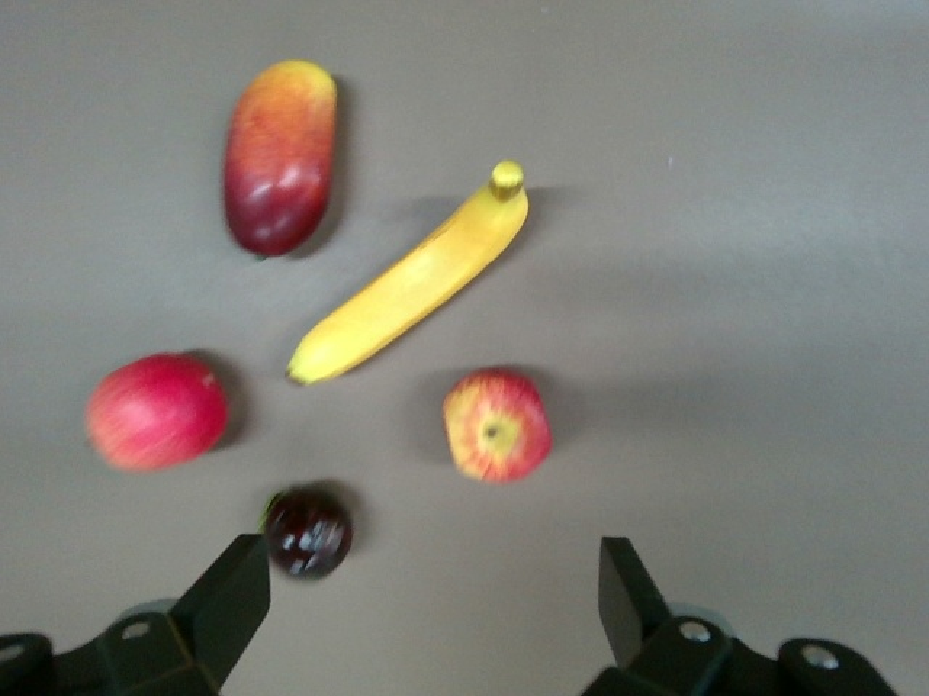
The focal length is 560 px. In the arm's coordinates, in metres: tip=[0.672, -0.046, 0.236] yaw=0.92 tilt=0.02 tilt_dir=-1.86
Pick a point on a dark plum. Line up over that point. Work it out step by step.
Dark plum: at (307, 532)
Where the gripper would land: (458, 429)
Gap right in the picture ≈ -0.100 m
Gap up in the picture ≈ -0.071 m
Picture right, in the arm's axes = (cos(yaw), sin(yaw)) = (cos(0.92), sin(0.92)) = (0.606, 0.796)
Picture up, in the arm's axes = (-sin(yaw), cos(yaw)) = (-0.796, 0.606)
Move = gap right × picture right + gap up × picture up = -0.100 × (0.606, 0.796) + (-0.071) × (-0.796, 0.606) = (-0.004, -0.123) m
Goal = tip + move = (0.672, -0.046) + (-0.004, -0.123) = (0.668, -0.169) m
Distance to move = √((-0.004)² + (-0.123)²) = 0.123 m
Already lined up (within 0.02 m)? 0.123 ≥ 0.02, so no
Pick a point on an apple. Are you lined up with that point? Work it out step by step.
Apple: at (497, 424)
Where the gripper would land: (458, 429)
Gap right in the picture ≈ 0.024 m
Gap up in the picture ≈ 0.003 m
Picture right, in the arm's axes = (cos(yaw), sin(yaw)) = (cos(0.92), sin(0.92)) = (0.606, 0.796)
Picture up, in the arm's axes = (-sin(yaw), cos(yaw)) = (-0.796, 0.606)
Move = gap right × picture right + gap up × picture up = 0.024 × (0.606, 0.796) + 0.003 × (-0.796, 0.606) = (0.012, 0.021) m
Goal = tip + move = (0.672, -0.046) + (0.012, 0.021) = (0.684, -0.025) m
Distance to move = √(0.012² + 0.021²) = 0.024 m
Lined up (within 0.02 m)? 0.024 ≥ 0.02, so no
